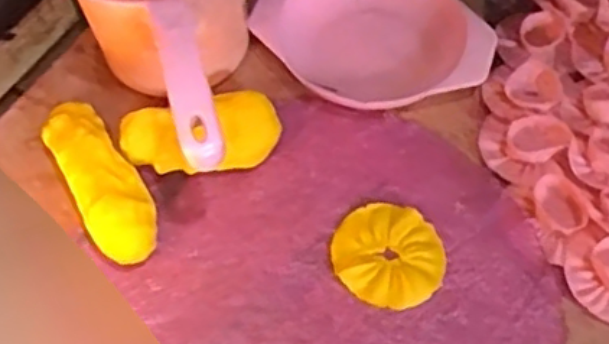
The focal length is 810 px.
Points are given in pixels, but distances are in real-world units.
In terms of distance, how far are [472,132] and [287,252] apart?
175 millimetres

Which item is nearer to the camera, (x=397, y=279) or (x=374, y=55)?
(x=397, y=279)

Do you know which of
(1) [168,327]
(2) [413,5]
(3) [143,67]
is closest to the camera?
(1) [168,327]

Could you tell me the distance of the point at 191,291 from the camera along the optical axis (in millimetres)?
553

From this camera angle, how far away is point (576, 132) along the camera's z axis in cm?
59.3

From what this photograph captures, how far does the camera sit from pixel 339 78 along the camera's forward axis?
0.670 meters

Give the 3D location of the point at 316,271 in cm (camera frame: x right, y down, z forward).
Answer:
(0.8, 6.8, 55.7)

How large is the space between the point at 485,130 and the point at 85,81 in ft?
1.041

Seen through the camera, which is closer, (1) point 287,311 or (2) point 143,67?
(1) point 287,311

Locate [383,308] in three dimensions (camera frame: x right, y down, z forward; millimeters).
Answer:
(53, 91, 542)

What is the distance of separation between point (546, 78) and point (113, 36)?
328mm

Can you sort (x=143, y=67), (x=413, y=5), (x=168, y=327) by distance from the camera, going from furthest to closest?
(x=413, y=5)
(x=143, y=67)
(x=168, y=327)

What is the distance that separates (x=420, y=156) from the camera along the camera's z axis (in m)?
0.607

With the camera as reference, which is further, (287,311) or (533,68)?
(533,68)

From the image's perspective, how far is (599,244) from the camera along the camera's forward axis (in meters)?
0.539

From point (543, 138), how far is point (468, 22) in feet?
0.363

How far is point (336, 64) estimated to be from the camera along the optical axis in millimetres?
674

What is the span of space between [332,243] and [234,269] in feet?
0.231

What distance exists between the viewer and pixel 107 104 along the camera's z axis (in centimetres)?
64.3

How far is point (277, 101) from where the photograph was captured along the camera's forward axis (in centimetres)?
64.8

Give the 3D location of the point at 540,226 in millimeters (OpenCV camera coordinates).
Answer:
(165, 38, 562)

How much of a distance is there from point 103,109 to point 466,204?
0.290 m

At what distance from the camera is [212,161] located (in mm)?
481
